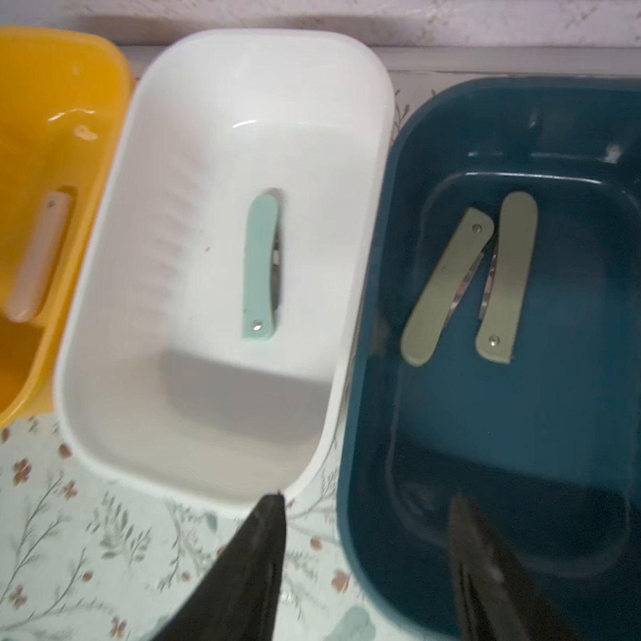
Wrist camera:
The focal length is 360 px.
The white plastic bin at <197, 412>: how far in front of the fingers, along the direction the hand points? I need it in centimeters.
13.2
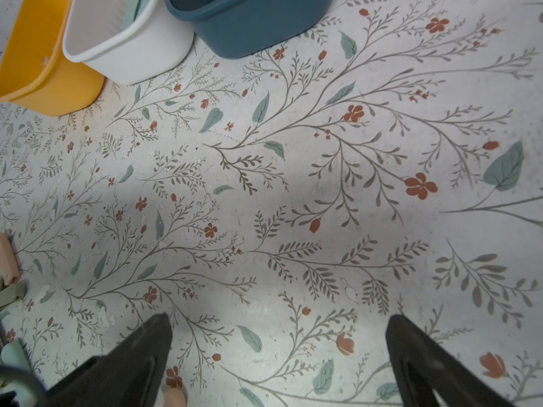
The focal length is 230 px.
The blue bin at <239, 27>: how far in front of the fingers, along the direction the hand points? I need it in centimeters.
19.6
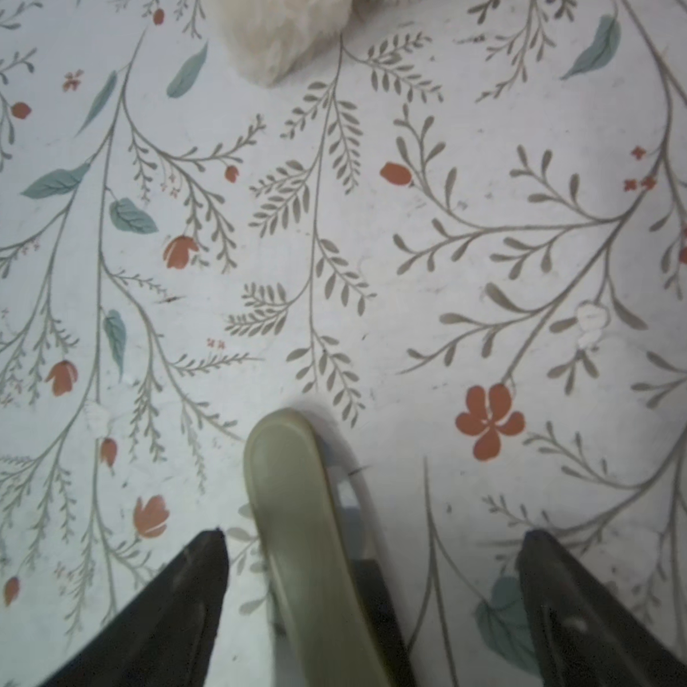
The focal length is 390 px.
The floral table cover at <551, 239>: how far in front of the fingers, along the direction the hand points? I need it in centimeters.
5.5
